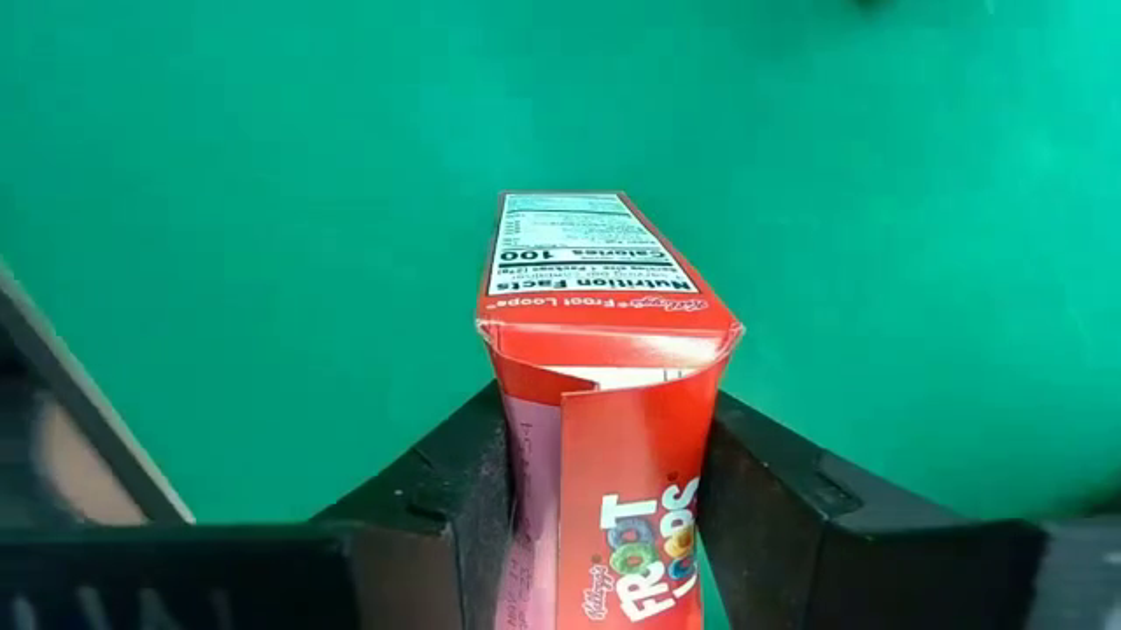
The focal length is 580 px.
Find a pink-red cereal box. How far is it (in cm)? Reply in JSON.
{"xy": [603, 333], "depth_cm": 8.3}
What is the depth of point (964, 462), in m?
0.242
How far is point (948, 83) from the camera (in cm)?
21.8
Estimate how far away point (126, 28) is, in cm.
25.9
